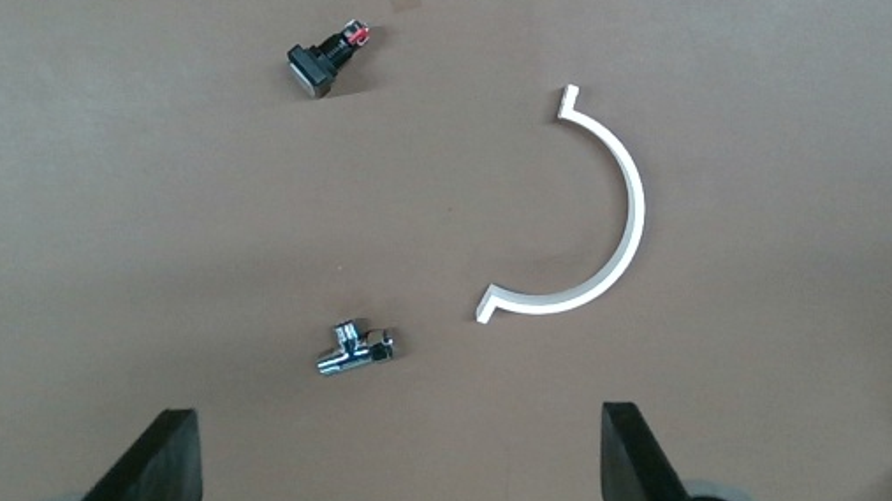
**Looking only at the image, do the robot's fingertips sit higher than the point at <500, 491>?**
Yes.

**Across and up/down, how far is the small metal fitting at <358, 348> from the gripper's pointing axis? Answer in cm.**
6.0 centimeters left, then 11.5 centimeters down.

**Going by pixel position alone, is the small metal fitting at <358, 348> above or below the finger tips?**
Above.

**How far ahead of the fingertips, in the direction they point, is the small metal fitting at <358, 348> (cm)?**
36.2 centimeters.

